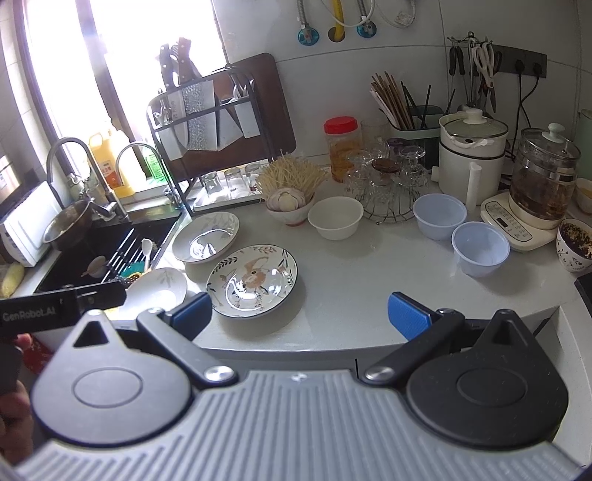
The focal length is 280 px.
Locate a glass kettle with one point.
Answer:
(544, 178)

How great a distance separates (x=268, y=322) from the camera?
1.501ft

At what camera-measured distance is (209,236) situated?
27.04 inches

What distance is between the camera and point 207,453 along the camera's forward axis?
32 mm

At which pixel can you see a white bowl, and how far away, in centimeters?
[335, 217], 62.9 centimeters

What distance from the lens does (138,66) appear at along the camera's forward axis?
0.744m

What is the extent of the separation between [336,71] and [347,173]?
0.998ft

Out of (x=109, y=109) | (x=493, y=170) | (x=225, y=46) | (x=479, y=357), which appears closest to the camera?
(x=479, y=357)

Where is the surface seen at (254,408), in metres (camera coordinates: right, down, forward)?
(-0.009, 0.035, 0.045)

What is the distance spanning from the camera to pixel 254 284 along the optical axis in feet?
1.709

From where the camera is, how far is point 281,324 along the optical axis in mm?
451

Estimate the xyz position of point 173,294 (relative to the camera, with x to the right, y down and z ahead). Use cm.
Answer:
(-28.2, 14.2, 55.0)

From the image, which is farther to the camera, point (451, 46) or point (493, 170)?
point (451, 46)

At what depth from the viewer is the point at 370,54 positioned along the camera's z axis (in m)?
0.613

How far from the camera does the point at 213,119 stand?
24.21 inches

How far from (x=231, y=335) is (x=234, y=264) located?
0.536 ft

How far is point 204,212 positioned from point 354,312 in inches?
21.44

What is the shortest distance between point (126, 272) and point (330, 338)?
0.726 metres

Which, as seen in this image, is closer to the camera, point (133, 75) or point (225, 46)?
point (225, 46)
